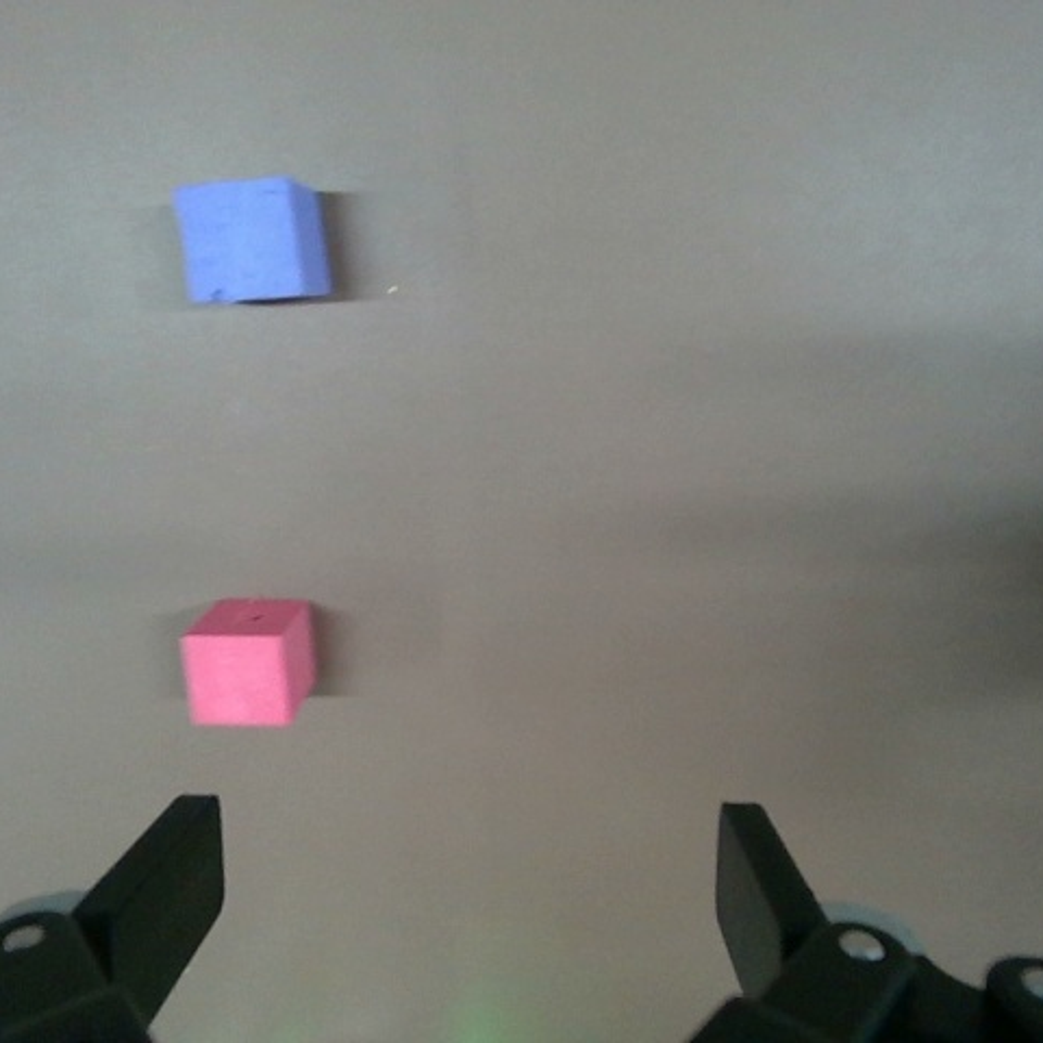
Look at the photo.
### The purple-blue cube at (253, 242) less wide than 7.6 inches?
yes

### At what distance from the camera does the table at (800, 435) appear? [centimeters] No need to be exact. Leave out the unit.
51

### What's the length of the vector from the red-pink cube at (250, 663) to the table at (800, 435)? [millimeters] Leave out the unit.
359

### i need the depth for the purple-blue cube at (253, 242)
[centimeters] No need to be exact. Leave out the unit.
43

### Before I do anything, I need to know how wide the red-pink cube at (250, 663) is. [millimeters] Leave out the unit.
85

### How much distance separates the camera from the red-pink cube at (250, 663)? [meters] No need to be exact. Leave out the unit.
0.50

